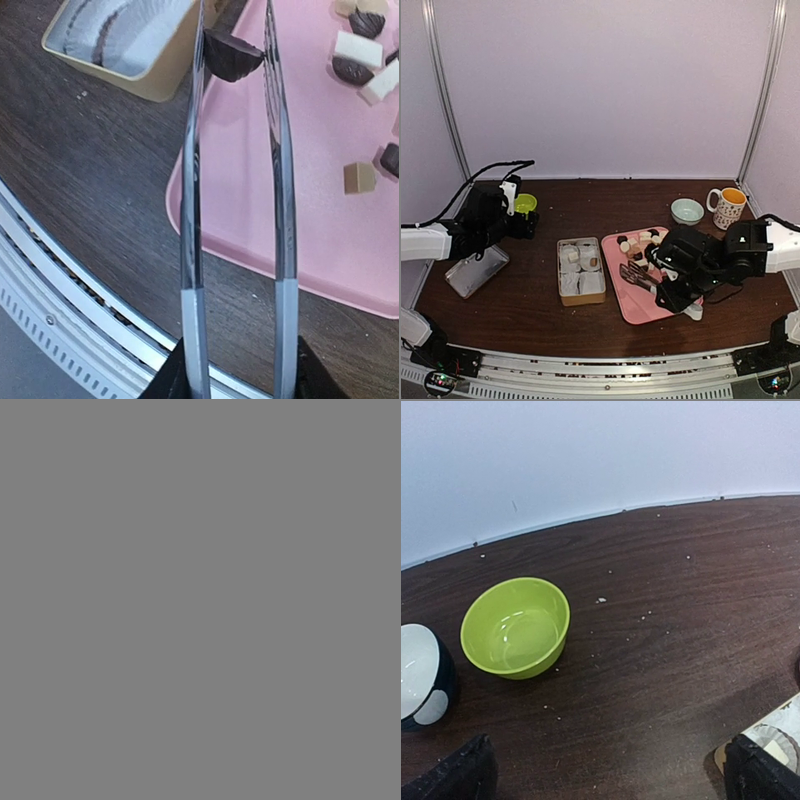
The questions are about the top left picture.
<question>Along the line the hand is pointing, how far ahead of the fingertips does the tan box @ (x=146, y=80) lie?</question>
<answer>About 0.117 metres.</answer>
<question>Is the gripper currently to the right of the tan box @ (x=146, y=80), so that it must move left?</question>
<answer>yes</answer>
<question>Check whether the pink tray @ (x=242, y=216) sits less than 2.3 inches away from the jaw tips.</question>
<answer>no</answer>
